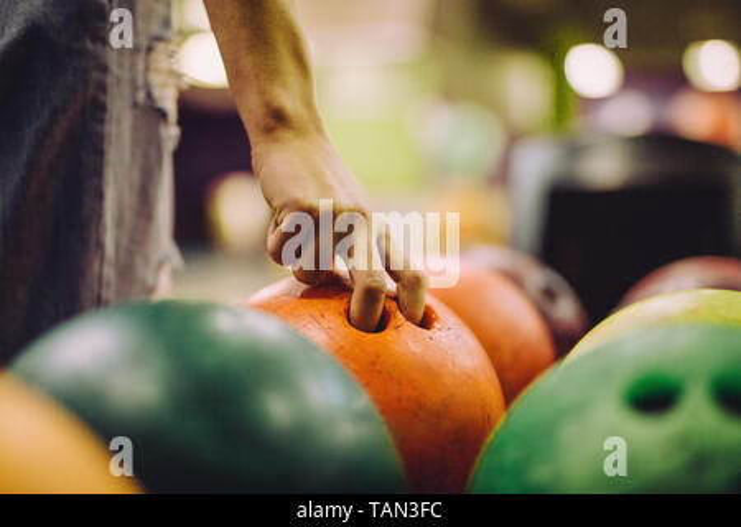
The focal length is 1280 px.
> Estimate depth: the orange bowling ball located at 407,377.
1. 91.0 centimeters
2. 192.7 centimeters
1
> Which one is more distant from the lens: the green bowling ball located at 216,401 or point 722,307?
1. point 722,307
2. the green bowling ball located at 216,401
1
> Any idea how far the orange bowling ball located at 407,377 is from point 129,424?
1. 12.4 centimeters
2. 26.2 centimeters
2
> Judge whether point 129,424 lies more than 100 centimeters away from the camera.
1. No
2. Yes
1
